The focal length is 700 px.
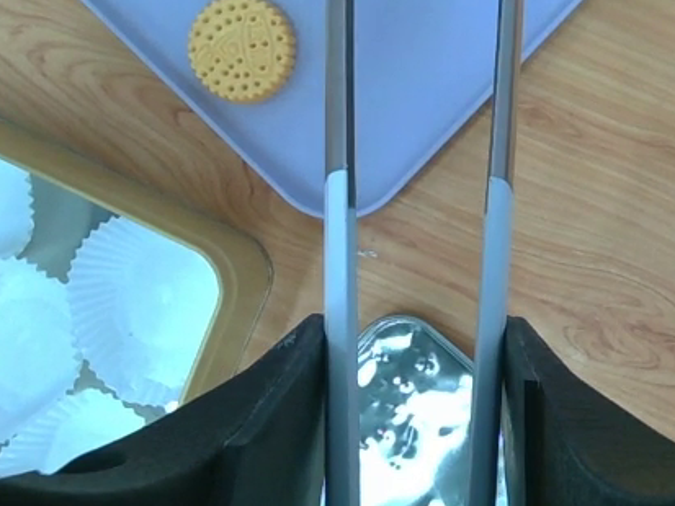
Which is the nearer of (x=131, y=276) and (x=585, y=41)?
(x=585, y=41)

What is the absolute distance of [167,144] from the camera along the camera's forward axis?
34.7 cm

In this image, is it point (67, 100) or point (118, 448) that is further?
point (67, 100)

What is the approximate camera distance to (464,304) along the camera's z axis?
0.324m

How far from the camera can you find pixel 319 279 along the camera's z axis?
337 mm

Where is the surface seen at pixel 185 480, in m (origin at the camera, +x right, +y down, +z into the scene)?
(-0.013, 0.020, 0.065)

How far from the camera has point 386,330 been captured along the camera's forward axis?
329 mm

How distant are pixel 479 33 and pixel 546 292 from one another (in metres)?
0.122

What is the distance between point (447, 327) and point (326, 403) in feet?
0.677

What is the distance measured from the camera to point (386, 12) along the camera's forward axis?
31.5 cm

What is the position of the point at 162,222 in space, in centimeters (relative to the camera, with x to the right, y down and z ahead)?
(-6.8, -1.2, 29.5)

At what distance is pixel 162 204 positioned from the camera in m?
0.325

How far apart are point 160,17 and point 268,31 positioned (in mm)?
55

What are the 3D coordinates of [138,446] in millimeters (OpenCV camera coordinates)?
(-22, 22, 85)

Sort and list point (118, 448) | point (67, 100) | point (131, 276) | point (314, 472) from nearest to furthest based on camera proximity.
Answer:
point (118, 448)
point (314, 472)
point (131, 276)
point (67, 100)

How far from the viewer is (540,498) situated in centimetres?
8.0

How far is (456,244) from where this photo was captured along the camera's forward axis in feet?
1.055

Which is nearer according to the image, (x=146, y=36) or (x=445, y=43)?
(x=445, y=43)

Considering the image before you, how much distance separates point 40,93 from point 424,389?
23.1 cm

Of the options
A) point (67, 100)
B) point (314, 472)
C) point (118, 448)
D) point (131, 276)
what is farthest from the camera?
point (67, 100)

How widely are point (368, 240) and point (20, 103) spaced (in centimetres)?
18.1

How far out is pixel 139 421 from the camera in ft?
1.131

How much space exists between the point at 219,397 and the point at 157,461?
0.081 feet
